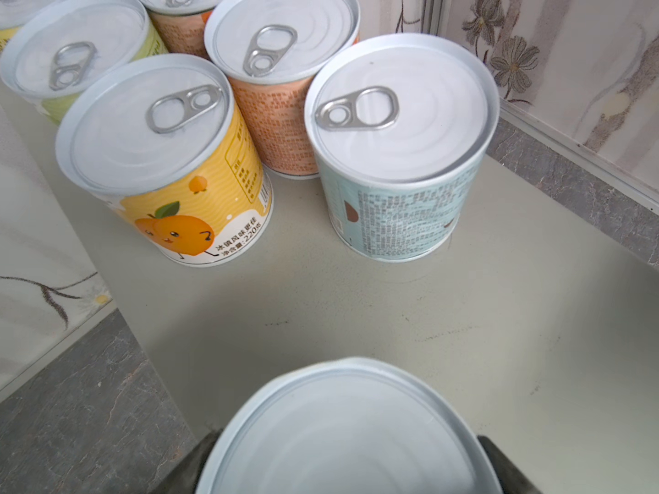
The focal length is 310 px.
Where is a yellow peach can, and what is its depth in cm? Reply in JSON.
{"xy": [154, 144], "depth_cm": 12.9}
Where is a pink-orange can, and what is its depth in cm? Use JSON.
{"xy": [270, 41], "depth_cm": 14.7}
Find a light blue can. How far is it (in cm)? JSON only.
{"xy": [402, 100], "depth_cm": 12.5}
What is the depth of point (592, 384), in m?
0.135
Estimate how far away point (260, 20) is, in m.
0.152
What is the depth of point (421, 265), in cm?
16.3
